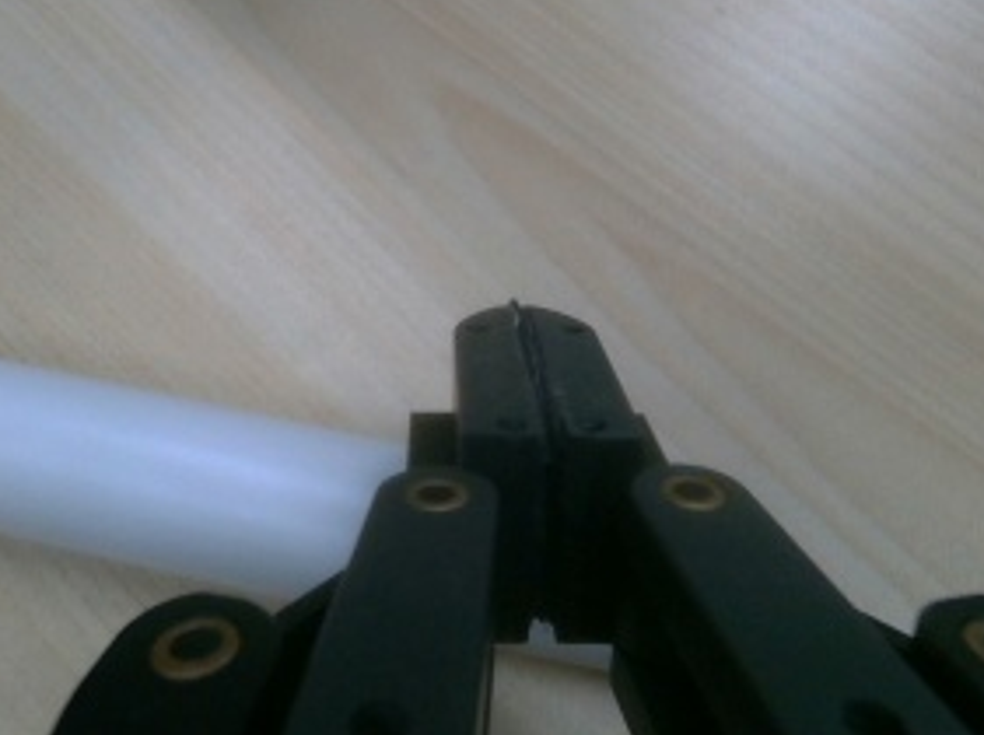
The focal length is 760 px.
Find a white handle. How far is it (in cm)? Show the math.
Position in the image: (36, 460)
Edges: (25, 541), (59, 377)
Size in the image = sqrt((59 - 25)^2 + (541 - 377)^2) = 167 px
True size: about 2.5 cm
Distance = focal length * true size / size in the image = 760 * 2.5 / 167 = 11.4 cm
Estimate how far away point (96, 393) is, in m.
0.118
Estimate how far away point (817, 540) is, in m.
0.131
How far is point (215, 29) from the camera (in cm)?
16.7
